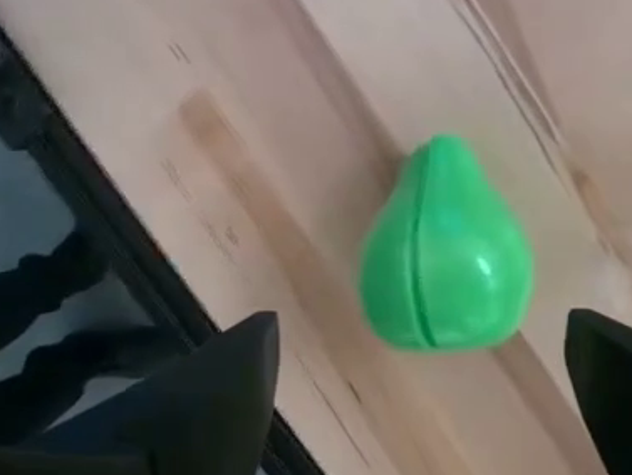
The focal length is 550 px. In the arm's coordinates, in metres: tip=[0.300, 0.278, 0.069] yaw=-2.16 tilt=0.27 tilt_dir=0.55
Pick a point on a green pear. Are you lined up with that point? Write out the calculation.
Green pear: pixel (446, 250)
Spot straight below the gripper: (443, 295)
Gap right in the image ≈ 0.001 m
Gap up in the image ≈ 0.010 m
Image right, in the arm's axes = (cos(yaw), sin(yaw)) = (cos(-2.16), sin(-2.16)) = (-0.556, -0.831)
Image up, in the arm's axes = (-sin(yaw), cos(yaw)) = (0.831, -0.556)
Move = gap right × image right + gap up × image up = 0.001 × (-0.556, -0.831) + 0.010 × (0.831, -0.556) = (0.008, -0.006) m
Goal = tip + move = (0.300, 0.278) + (0.008, -0.006) = (0.308, 0.272) m
Distance to move = √(0.008² + (-0.006)²) = 0.010 m
Lined up (within 0.02 m)? 0.010 < 0.02, so yes
